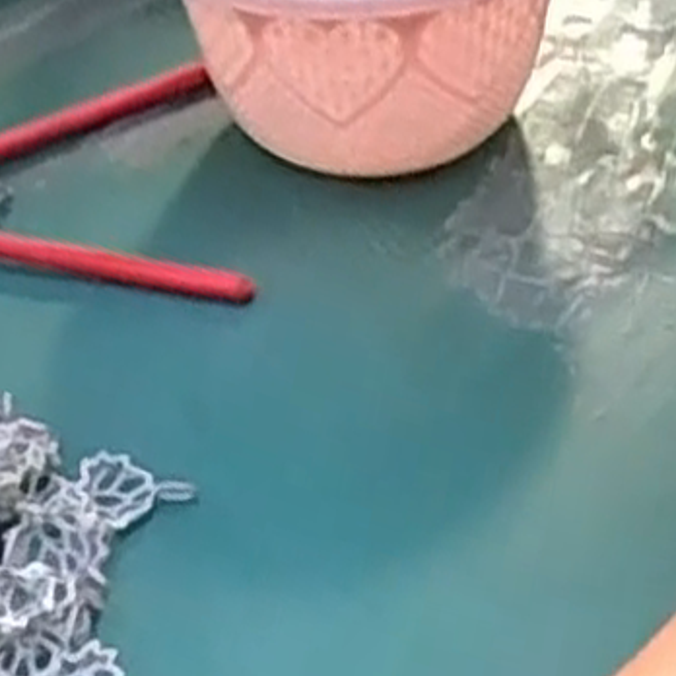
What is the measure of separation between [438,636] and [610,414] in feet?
0.303

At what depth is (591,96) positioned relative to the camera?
21.02 inches

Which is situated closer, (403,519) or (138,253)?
(403,519)

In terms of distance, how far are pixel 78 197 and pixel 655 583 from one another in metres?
0.243

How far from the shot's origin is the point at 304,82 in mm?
459

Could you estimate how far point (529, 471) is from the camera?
0.400m

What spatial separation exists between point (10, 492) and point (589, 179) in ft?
0.743

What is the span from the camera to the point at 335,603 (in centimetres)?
37.3

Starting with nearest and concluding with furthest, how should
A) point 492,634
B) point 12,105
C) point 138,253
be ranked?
point 492,634 < point 138,253 < point 12,105

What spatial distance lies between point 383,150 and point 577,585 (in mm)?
176

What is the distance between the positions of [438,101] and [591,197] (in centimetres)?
6.3

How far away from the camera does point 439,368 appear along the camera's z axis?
1.411 ft

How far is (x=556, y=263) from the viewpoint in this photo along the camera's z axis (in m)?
0.464

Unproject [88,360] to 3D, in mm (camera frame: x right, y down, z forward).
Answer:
(-76, 7, 442)

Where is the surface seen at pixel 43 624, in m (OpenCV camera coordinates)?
(-0.073, 0.071, 0.356)

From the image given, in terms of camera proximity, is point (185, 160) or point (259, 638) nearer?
point (259, 638)

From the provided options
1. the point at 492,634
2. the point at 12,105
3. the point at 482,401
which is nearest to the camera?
the point at 492,634

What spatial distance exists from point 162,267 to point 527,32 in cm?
14.0

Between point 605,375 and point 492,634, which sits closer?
point 492,634

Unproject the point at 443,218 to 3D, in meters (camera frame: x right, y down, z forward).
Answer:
(0.036, -0.040, 0.485)

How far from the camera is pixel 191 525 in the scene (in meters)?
0.394

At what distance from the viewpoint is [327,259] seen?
47.2cm

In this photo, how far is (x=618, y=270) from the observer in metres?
0.456
